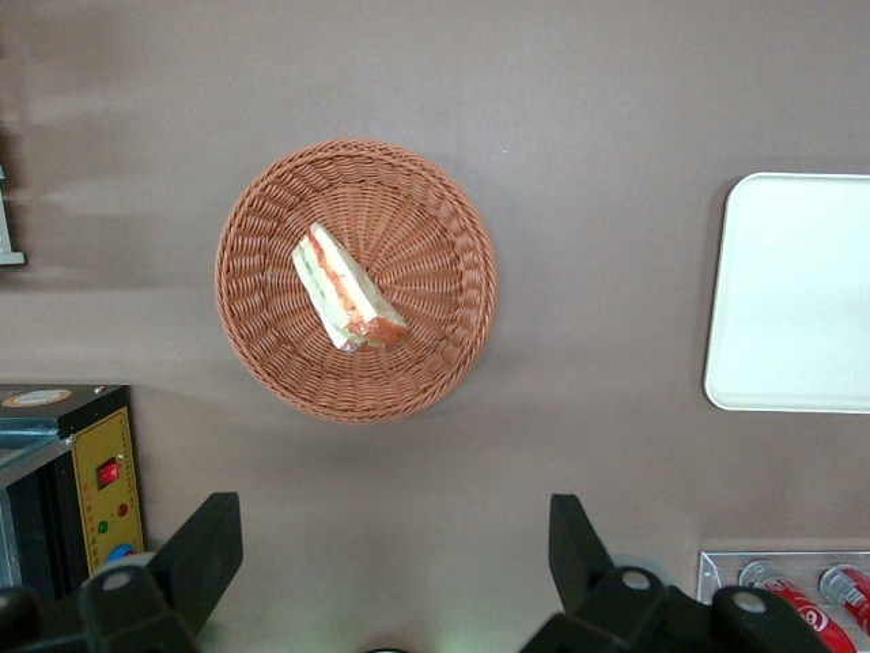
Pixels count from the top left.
Would a sideways shift to the camera's right take the gripper away from or toward the sandwich?
Away from.
If the gripper sweeps from the far left of the camera view to the far right, does it pass the sandwich before or after passing its current position?
Before.
